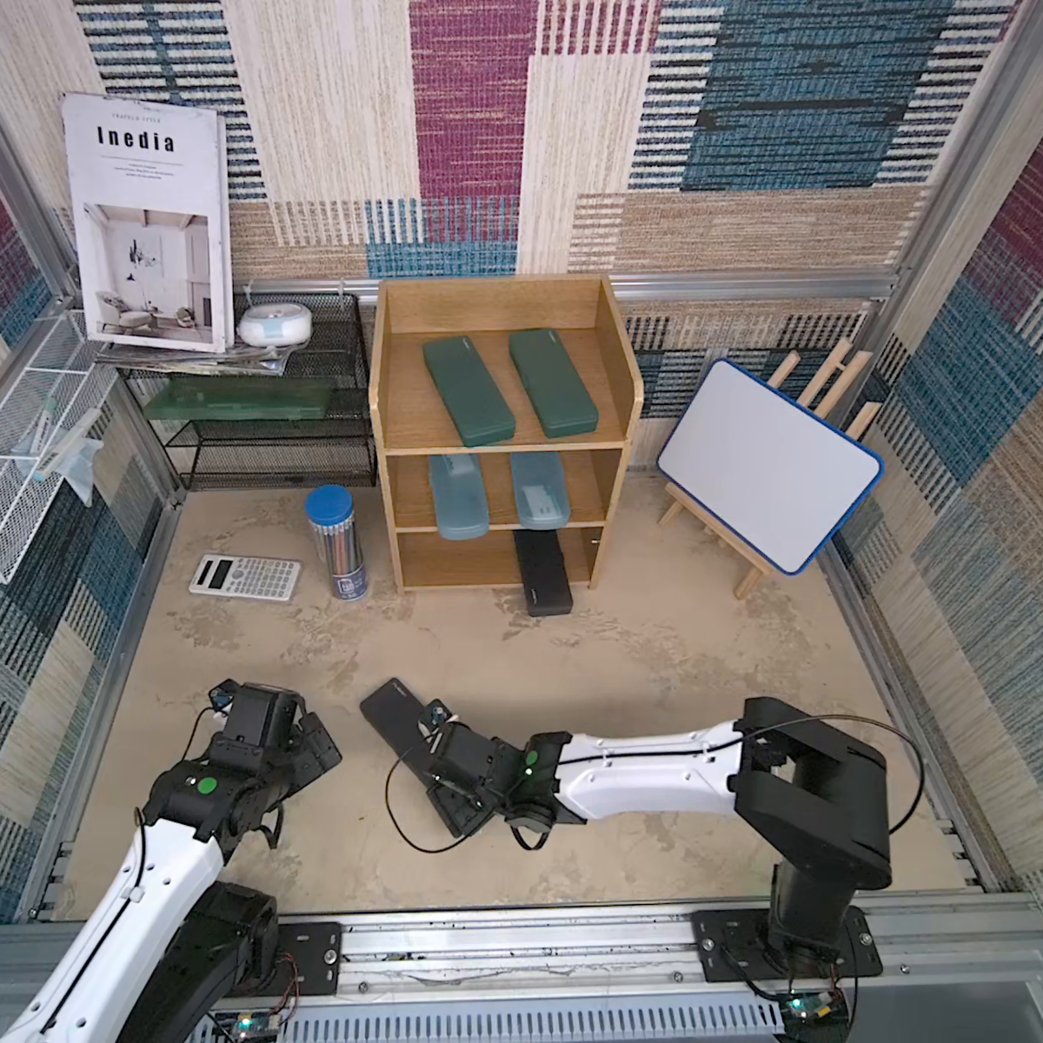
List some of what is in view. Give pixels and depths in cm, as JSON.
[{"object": "aluminium front rail", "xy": [618, 978], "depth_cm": 74.2}, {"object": "white calculator", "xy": [213, 575], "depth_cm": 108.5}, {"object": "Inedia magazine", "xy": [152, 179], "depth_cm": 77.2}, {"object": "black wire rack", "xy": [242, 453], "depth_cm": 121.1}, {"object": "white round device", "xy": [266, 324], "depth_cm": 88.7}, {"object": "blue-lid pencil canister", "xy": [330, 509], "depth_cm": 93.3}]
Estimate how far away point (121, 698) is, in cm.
96.9
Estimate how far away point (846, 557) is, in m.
1.151
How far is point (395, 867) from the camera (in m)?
0.819
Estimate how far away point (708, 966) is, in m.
0.739
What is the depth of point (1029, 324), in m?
0.764
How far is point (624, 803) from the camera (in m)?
0.568
